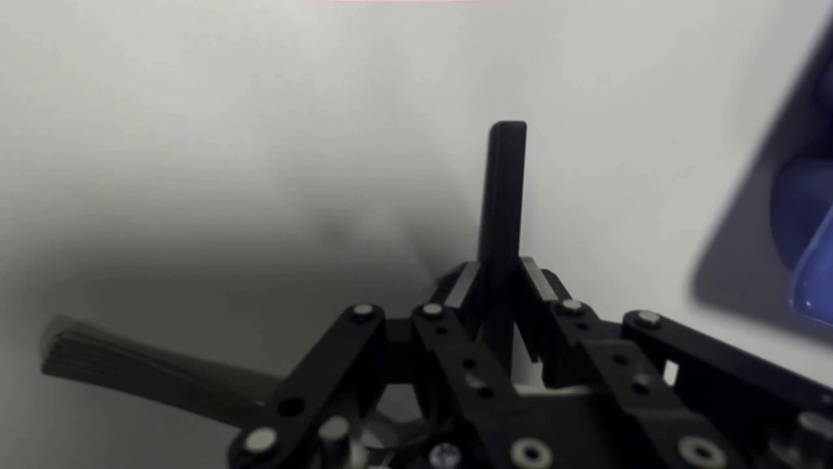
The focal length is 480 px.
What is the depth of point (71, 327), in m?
0.138
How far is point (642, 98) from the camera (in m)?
0.179
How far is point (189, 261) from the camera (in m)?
0.143
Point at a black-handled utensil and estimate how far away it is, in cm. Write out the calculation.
Pixel: (506, 175)
Edge pixels: (495, 285), (508, 120)
Size in pixels = sqrt((508 - 495)^2 + (285 - 120)^2) = 166 px
Actual size ≈ 5.8 cm
Depth = focal length * actual size / size in pixels = 480 * 5.8 / 166 = 16.8 cm
